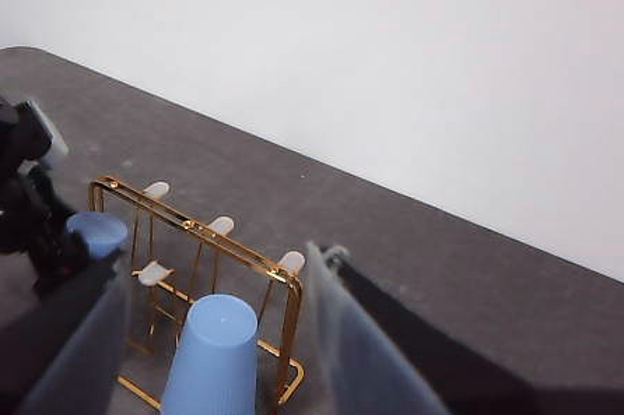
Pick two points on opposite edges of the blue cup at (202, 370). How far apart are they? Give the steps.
True size ≈ 6.8 cm
Edge pixels: (171, 369), (257, 374)
Size in the image = √((257 - 171)² + (374 - 369)²) = 86 px
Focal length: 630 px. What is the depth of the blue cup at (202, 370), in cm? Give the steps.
Depth = focal length × true size / size in the image = 630 × 6.8 / 86 = 49.8 cm
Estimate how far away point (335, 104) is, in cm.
91.6
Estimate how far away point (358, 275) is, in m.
0.12
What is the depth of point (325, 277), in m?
0.12
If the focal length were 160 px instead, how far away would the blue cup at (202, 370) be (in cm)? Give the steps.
Depth = focal length × true size / size in the image = 160 × 6.8 / 86 = 12.7 cm
